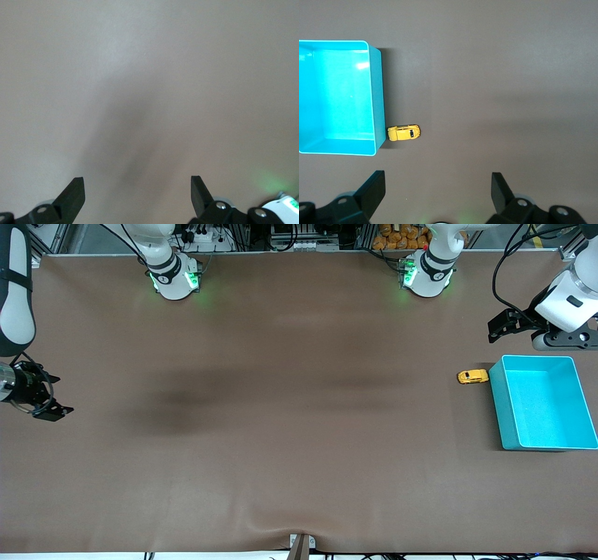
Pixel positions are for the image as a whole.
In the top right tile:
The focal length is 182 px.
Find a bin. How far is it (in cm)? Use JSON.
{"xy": [377, 93], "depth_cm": 53.9}
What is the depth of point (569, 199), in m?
0.646
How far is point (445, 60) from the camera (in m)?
0.562
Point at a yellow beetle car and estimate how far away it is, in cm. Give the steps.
Pixel: (404, 132)
Edges: (387, 134), (420, 131)
Span in the image = √((420 − 387)² + (134 − 131)²) = 33 px
Physical span ≈ 10.9 cm
Depth = focal length × physical span ÷ span in the image = 182 × 10.9 ÷ 33 = 60.1 cm
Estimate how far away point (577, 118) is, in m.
0.584
